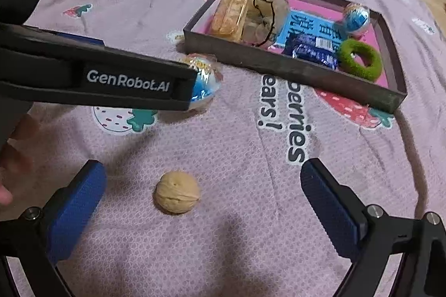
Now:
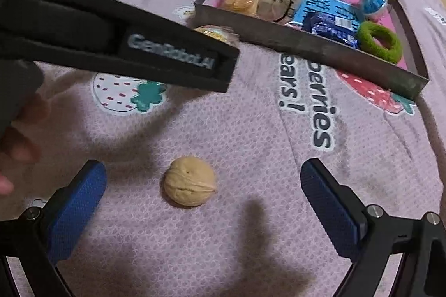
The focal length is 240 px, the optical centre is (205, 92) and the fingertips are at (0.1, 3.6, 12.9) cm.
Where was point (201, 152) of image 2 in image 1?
[187, 167]
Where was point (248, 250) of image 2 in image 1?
[227, 250]
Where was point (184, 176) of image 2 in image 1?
[172, 187]
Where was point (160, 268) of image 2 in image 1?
[152, 264]
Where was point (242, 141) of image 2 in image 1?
[224, 157]
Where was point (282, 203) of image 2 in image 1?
[257, 211]
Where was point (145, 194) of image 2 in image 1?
[139, 203]
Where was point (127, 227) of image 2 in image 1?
[124, 230]
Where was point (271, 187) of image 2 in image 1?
[248, 197]
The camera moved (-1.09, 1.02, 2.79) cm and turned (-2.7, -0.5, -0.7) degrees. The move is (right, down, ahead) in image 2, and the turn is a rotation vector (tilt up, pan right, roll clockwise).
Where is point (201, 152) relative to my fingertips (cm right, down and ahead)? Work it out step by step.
In image 1: (187, 167)
Lens distortion: small
Corrected for the turn = (187, 167) rotated by (2.7, 0.5, 0.7) degrees = (188, 155)
Disparity in x = 188 - 201 = -13 px
Pixels from centre = 188 - 205 = -17 px
Depth = (focal length * move right - pixels from centre * move ahead) / disparity = (240 * (-1.09) - (-17) * 2.79) / (-13) = (-261.6 - (-47.43)) / (-13) = -214.17 / (-13) = 16.5 cm
Right of the camera = (x - centre x) * depth / focal length = (201 - 205) * 16.5 / 240 = -0.3 cm
Down from the camera = (y - centre y) * depth / focal length = (152 - 92) * 16.5 / 240 = 4.1 cm
Offset = (right, down, depth) - fingertips = (-0.3, 4.1, 16.5) - (0.1, 3.6, 12.9) = (-0.4, 0.5, 3.6) cm
Between the fingers? no
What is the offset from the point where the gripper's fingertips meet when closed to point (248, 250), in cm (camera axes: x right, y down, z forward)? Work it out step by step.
In image 1: (227, 250)
Lens distortion: too large to triangulate
Depth: about 12.2 cm
Right of the camera: about 2.7 cm
Down from the camera: about 9.7 cm
Offset = (right, down, depth) - fingertips = (2.7, 9.7, 12.2) - (0.1, 3.6, 12.9) = (2.6, 6.1, -0.7) cm
Between the fingers? no
